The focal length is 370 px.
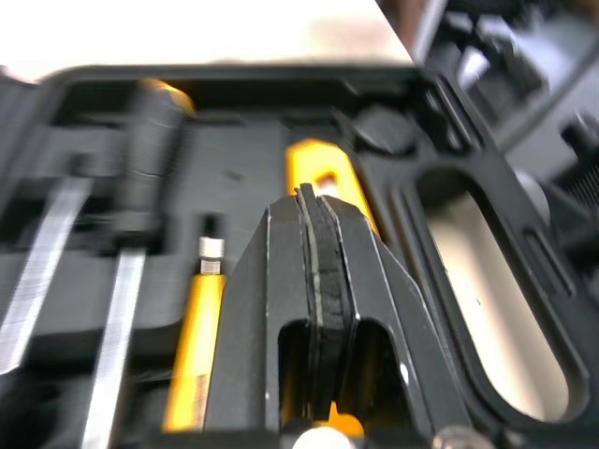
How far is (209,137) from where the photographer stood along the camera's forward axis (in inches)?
6.30

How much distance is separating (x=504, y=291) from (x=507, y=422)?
0.209 feet

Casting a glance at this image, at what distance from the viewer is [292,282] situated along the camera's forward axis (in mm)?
61

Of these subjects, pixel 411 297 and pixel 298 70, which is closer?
pixel 411 297

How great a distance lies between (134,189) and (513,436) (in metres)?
0.139

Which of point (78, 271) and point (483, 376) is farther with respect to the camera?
point (78, 271)

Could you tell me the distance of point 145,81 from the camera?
0.171m

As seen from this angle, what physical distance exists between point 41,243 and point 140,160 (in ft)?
0.148

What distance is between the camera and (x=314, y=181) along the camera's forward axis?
0.474 ft

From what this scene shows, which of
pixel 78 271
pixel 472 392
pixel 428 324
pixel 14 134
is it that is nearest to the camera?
pixel 428 324

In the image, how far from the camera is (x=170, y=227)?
0.131 m

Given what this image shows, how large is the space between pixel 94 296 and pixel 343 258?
86 mm

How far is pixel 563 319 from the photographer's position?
0.343 feet

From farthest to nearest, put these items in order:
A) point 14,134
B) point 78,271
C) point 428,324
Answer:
point 14,134 → point 78,271 → point 428,324

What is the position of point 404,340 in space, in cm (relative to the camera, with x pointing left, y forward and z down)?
(-1.6, 5.7, 1.8)

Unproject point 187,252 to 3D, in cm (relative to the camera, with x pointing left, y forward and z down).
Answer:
(3.7, 12.3, 1.0)

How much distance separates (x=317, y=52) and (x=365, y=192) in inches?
7.33

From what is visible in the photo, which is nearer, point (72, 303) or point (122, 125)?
point (72, 303)

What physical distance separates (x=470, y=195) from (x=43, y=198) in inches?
6.59

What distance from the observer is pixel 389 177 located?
0.144 m

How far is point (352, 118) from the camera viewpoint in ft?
0.605

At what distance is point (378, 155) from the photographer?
0.539ft

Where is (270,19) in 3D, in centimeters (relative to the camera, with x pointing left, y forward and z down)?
(2.6, 33.1, -18.4)
